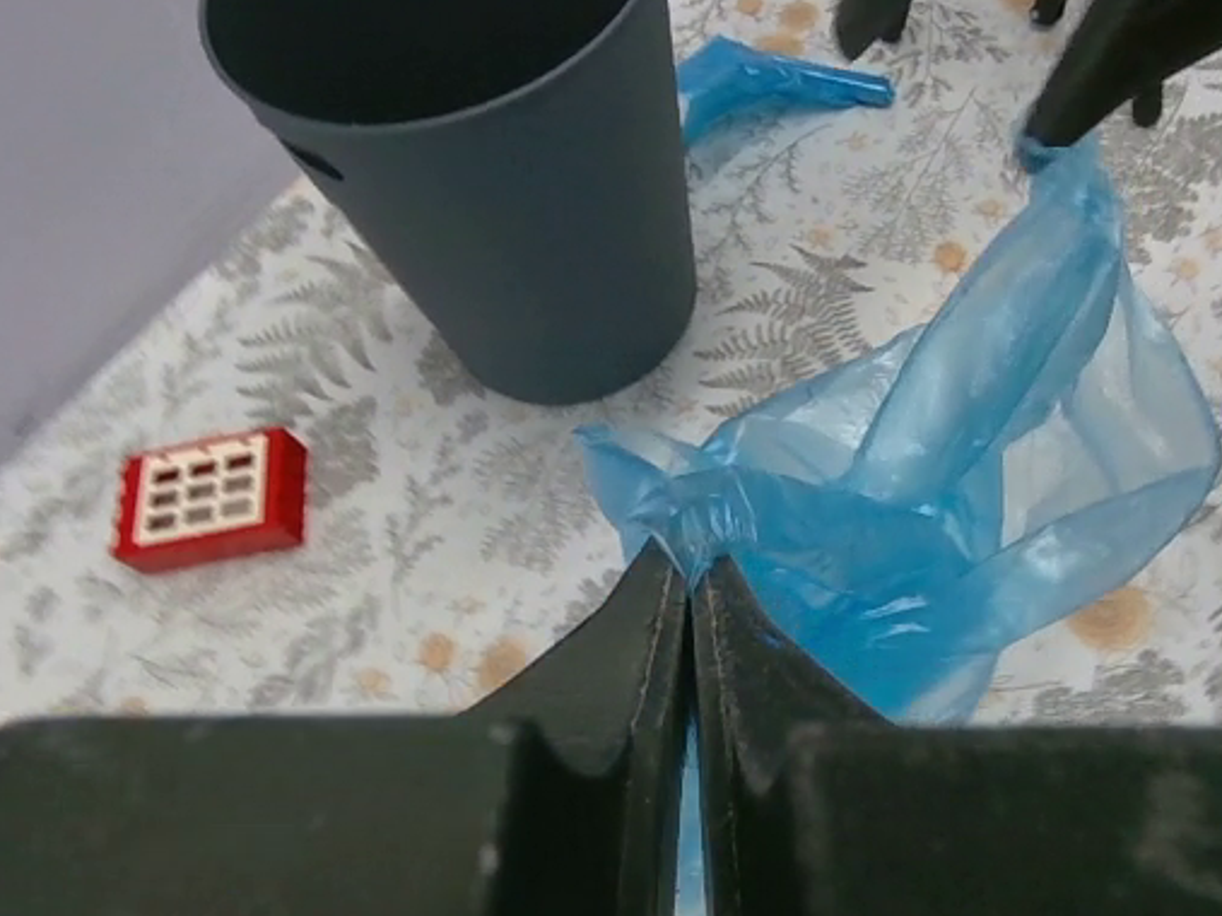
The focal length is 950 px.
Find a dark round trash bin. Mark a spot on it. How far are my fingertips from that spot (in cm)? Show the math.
Where the fingertips would meet: at (690, 559), depth ~ 14.9 cm
Dark round trash bin: at (442, 32), depth ~ 49.8 cm
Forward = object depth - fingertip depth = 49.8 - 14.9 = 34.9 cm
Right of the fingertips ~ -13.5 cm
Down from the fingertips ~ -23.6 cm
Distance = sqrt(forward**2 + right**2 + down**2) = sqrt(34.9**2 + (-13.5)**2 + (-23.6)**2) = 44.2 cm
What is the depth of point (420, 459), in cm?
55.8
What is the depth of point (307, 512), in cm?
55.1
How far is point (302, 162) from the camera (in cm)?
38.6
